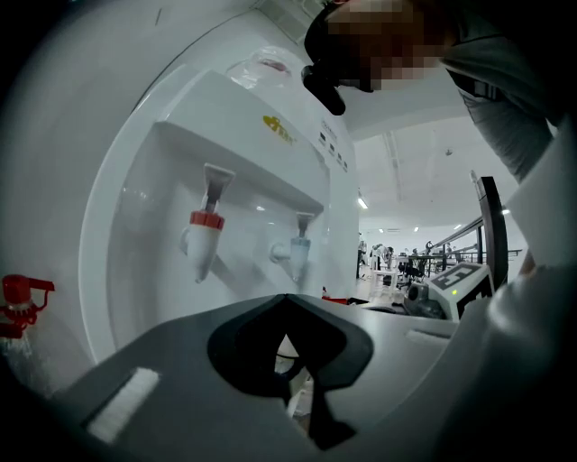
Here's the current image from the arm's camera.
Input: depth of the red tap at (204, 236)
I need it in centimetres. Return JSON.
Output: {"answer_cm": 8}
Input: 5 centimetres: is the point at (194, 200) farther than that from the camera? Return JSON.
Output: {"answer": true}
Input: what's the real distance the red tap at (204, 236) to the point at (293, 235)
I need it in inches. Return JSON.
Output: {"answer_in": 6}
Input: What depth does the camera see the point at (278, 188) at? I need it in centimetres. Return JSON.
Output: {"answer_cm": 17}
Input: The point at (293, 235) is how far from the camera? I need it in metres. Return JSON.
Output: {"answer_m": 0.21}
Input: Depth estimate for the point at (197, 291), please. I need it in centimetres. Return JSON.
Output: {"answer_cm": 11}
